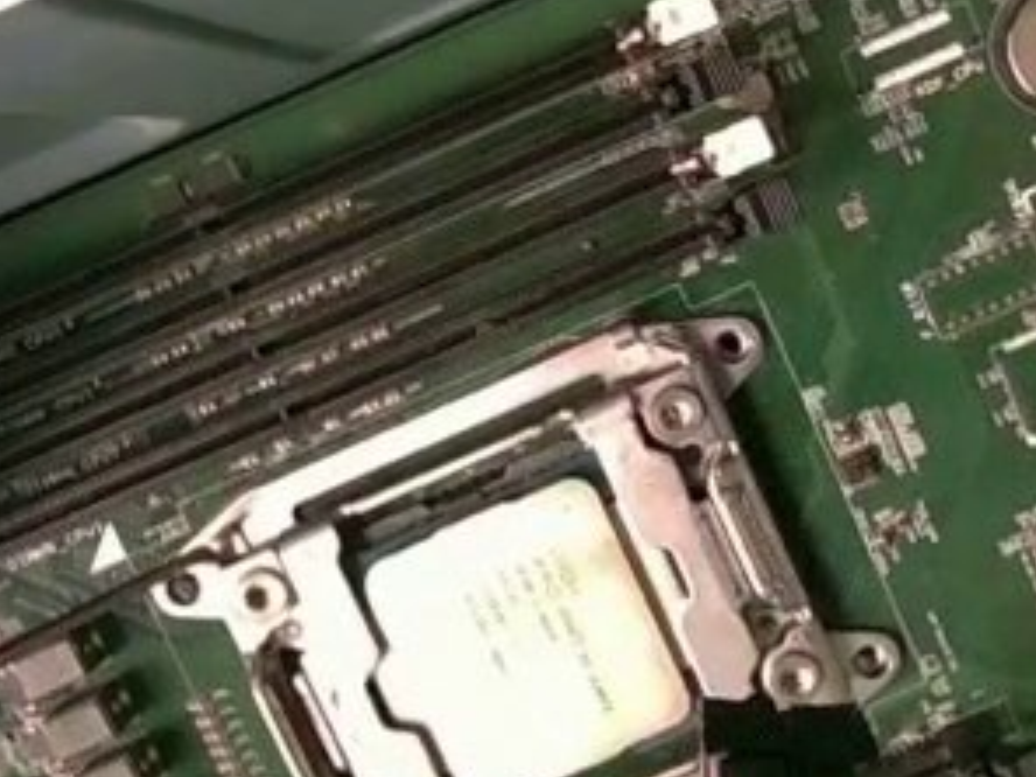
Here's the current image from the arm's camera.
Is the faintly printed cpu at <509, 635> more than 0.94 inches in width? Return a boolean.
True
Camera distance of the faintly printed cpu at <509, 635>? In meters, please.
I'd say 0.211 meters.
